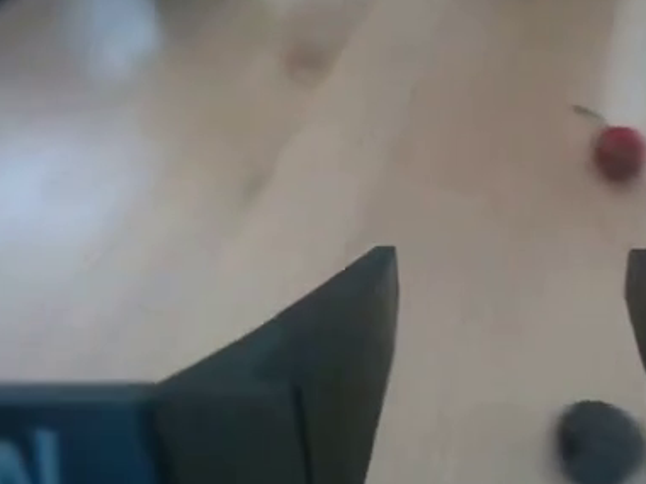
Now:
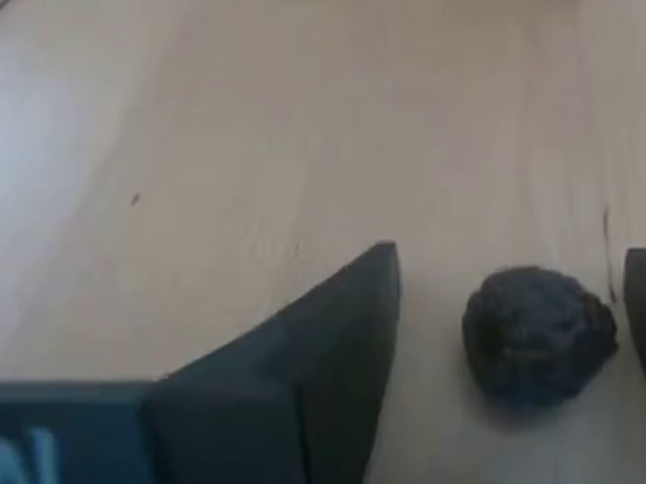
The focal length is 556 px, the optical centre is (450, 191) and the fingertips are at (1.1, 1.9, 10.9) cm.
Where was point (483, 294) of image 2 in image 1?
[570, 419]
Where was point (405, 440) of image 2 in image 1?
out of view
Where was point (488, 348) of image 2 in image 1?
[569, 448]
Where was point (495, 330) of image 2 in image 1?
[574, 437]
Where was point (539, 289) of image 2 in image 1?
[604, 420]
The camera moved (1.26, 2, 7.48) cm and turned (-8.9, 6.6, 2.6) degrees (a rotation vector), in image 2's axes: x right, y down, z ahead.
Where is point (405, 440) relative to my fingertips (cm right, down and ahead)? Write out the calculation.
In image 1: out of view, so can't triangulate
Estimated depth ≈ 9.1 cm
Right of the camera = (x − centre x) × depth / focal length = (405 − 450) × 9.1 / 556 = -0.7 cm
Down from the camera = (y − centre y) × depth / focal length = (440 − 191) × 9.1 / 556 = 4.1 cm
From the fingertips = (right, down, depth) − fingertips = (-0.7, 4.1, 9.1) − (1.1, 1.9, 10.9) = (-1.8, 2.2, -1.8) cm
If I closed now, would that point be between the fingertips? maybe
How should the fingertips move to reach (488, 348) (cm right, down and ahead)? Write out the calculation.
In image 1: (569, 448)
Lens distortion: small, but the parallax is too slight for a reliable depth
Estimated depth ≈ 9.1 cm
Right of the camera = (x − centre x) × depth / focal length = (488 − 450) × 9.1 / 556 = 0.6 cm
Down from the camera = (y − centre y) × depth / focal length = (348 − 191) × 9.1 / 556 = 2.6 cm
From the fingertips = (right, down, depth) − fingertips = (0.6, 2.6, 9.1) − (1.1, 1.9, 10.9) = (-0.5, 0.7, -1.8) cm
If I closed now, would that point be between the fingertips? yes
